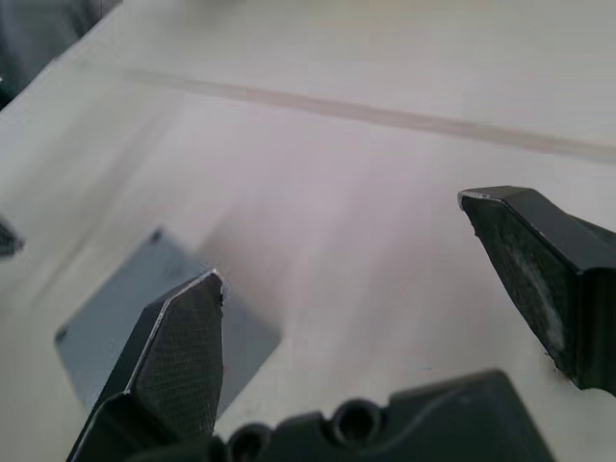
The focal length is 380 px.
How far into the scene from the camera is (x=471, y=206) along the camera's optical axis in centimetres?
9.8

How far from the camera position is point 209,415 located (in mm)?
76

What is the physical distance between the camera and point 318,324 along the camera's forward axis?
169mm

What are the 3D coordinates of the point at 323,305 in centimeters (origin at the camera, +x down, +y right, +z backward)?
(3.6, 0.8, -17.5)

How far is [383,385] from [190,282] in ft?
0.32

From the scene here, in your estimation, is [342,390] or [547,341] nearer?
[547,341]

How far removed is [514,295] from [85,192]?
30.3cm

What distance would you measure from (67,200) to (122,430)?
28.1cm

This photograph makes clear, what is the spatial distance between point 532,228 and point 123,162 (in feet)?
0.99

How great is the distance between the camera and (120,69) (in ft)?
1.28

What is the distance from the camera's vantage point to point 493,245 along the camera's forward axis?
89 millimetres

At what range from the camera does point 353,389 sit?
0.15m

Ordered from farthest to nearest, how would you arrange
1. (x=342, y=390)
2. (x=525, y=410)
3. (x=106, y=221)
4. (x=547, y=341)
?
1. (x=106, y=221)
2. (x=342, y=390)
3. (x=547, y=341)
4. (x=525, y=410)

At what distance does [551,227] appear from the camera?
69mm

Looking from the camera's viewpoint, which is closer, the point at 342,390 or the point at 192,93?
the point at 342,390

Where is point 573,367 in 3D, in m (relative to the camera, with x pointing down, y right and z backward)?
(0.025, 0.047, -0.066)

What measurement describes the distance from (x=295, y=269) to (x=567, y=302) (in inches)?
5.43

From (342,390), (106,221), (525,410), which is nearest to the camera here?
(525,410)

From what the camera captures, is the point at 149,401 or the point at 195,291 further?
the point at 195,291

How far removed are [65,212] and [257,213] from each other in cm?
16.5

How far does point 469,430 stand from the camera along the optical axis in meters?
0.04

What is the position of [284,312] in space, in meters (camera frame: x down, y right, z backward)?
(0.039, -0.010, -0.177)

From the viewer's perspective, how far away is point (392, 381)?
0.489 feet
